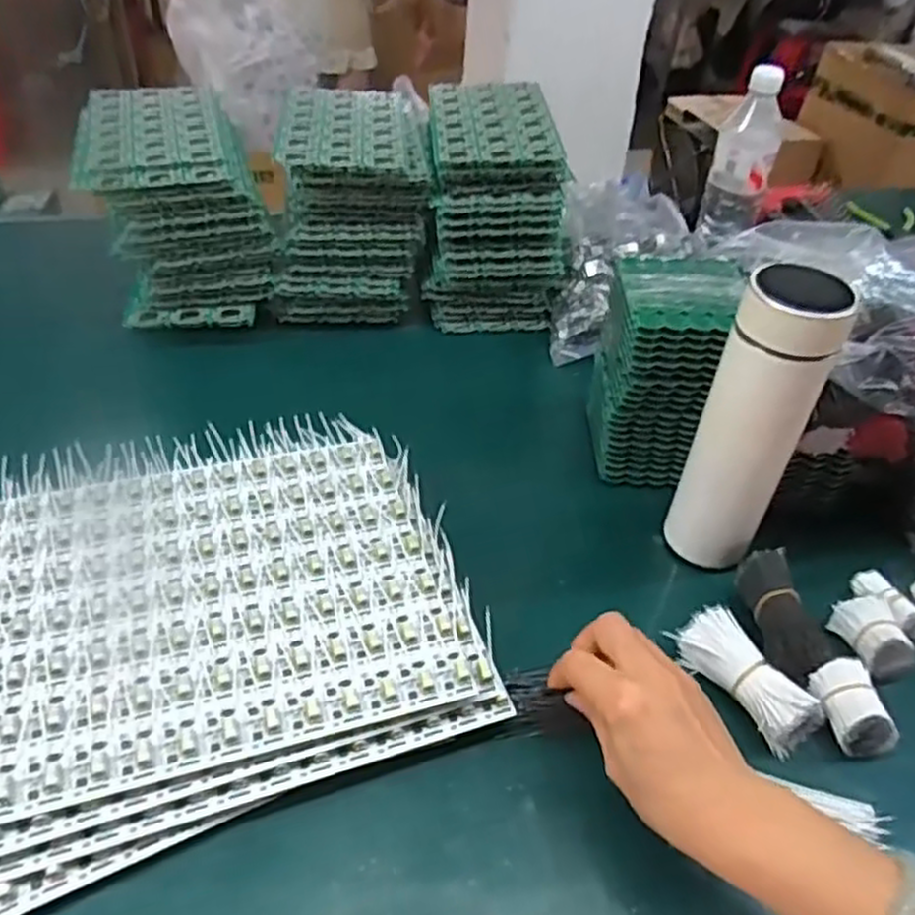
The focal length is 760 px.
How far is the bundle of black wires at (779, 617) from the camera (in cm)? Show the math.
Edge pixels: (745, 558), (806, 685)
Actual size ≈ 9.8 cm
Size in the image = √((806 − 745)² + (685 − 558)²) = 141 px
Distance = focal length × actual size ÷ size in the image = 760 × 9.8 ÷ 141 = 52.8 cm
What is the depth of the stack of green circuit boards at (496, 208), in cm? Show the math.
Edge pixels: (501, 83), (492, 331)
Actual size ≈ 27.1 cm
Size in the image = √((501 − 492)² + (331 − 83)²) = 248 px
Distance = focal length × actual size ÷ size in the image = 760 × 27.1 ÷ 248 = 83.0 cm
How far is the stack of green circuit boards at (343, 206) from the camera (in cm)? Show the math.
Edge pixels: (352, 92), (352, 323)
Actual size ≈ 24.6 cm
Size in the image = 323 − 92 = 231 px
Distance = focal length × actual size ÷ size in the image = 760 × 24.6 ÷ 231 = 80.9 cm
